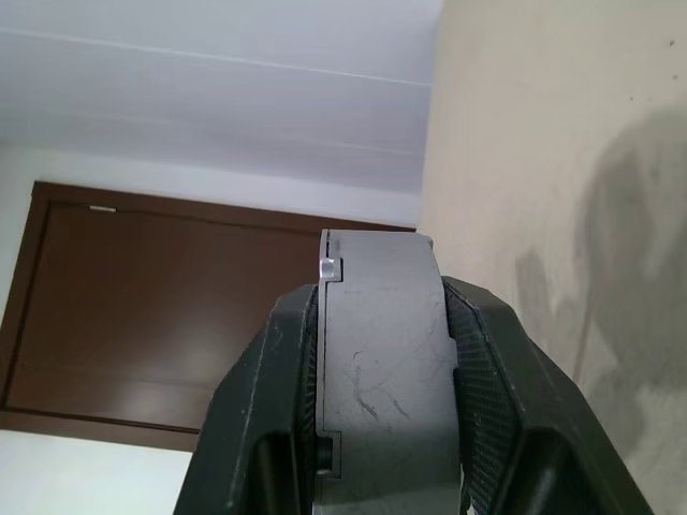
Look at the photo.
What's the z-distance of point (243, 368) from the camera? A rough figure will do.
0.07 m
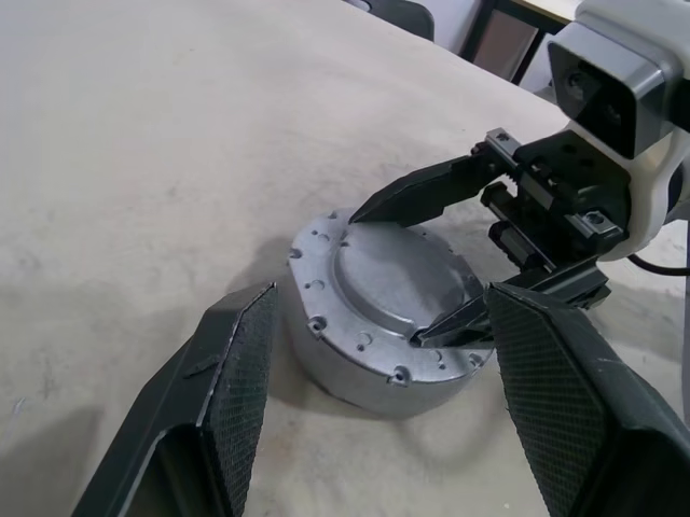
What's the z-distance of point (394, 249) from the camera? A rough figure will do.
0.19 m
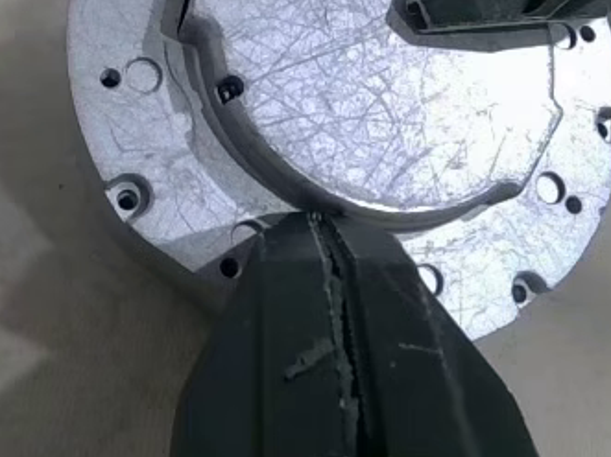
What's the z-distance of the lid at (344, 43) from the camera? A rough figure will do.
0.11 m
